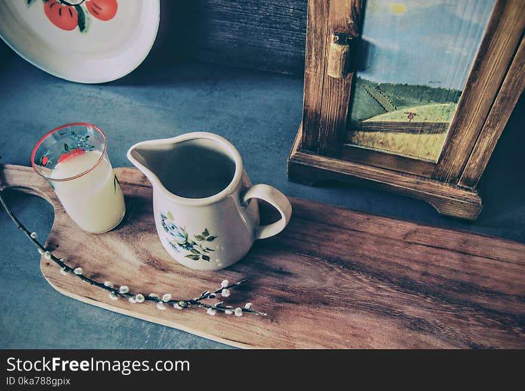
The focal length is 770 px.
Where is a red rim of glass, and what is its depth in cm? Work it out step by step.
Pixel: (57, 130)
Endpoints: (31, 163), (105, 138)
Apparent span = √((105 - 31)² + (163 - 138)²) = 78 px
Physical span ≈ 6.2 cm
Distance = focal length × physical span / apparent span = 770 × 6.2 / 78 = 61.2 cm
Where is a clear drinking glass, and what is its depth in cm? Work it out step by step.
Pixel: (81, 175)
Endpoints: (55, 129), (110, 229)
Apparent span = √((110 - 55)² + (229 - 129)²) = 114 px
Physical span ≈ 9.3 cm
Distance = focal length × physical span / apparent span = 770 × 9.3 / 114 = 62.8 cm
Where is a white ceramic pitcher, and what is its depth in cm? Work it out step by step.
Pixel: (205, 199)
Endpoints: (150, 141), (250, 246)
Apparent span = √((250 - 150)² + (246 - 141)²) = 145 px
Physical span ≈ 11.1 cm
Distance = focal length × physical span / apparent span = 770 × 11.1 / 145 = 58.9 cm
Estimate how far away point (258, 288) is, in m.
0.613
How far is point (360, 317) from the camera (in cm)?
59.6
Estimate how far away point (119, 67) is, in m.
0.819
